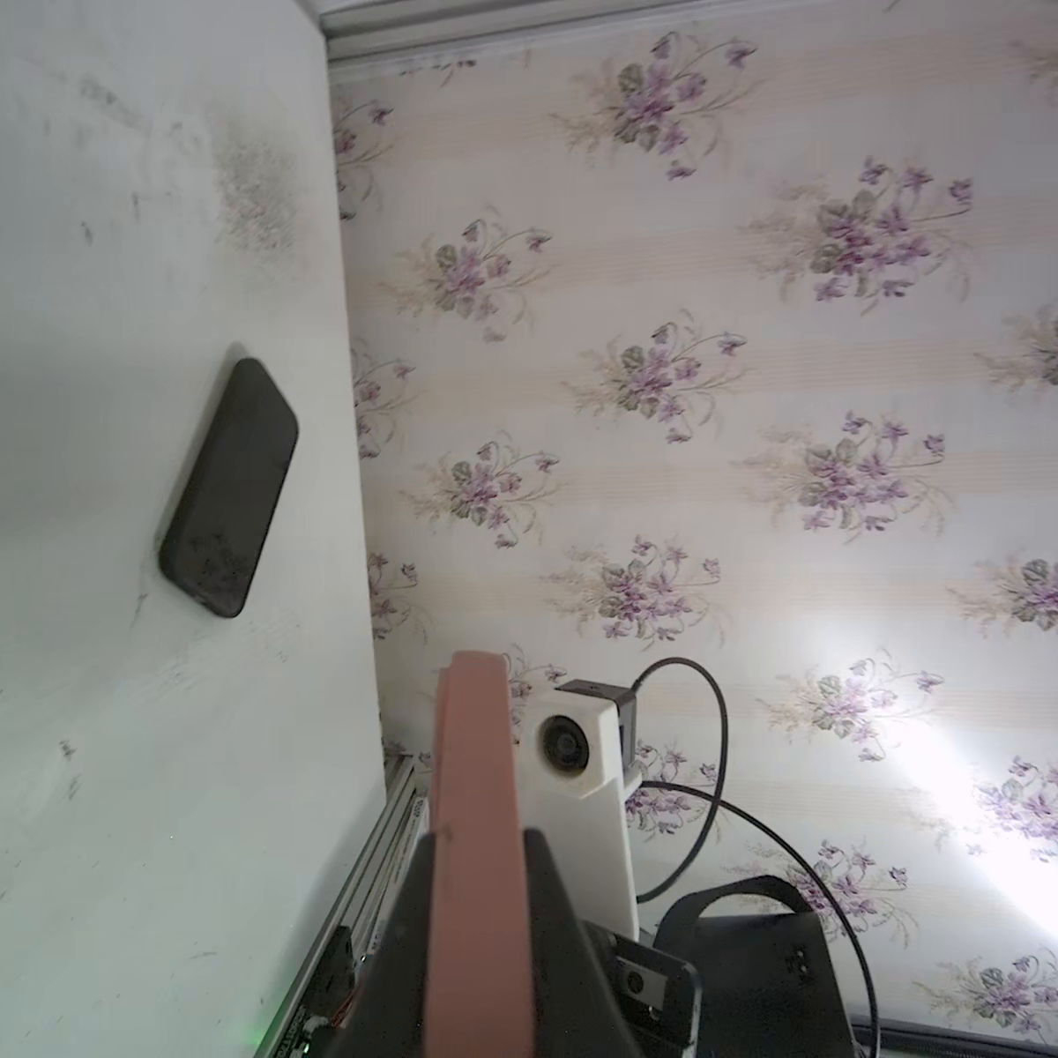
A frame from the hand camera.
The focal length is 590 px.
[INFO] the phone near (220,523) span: 0.15 m
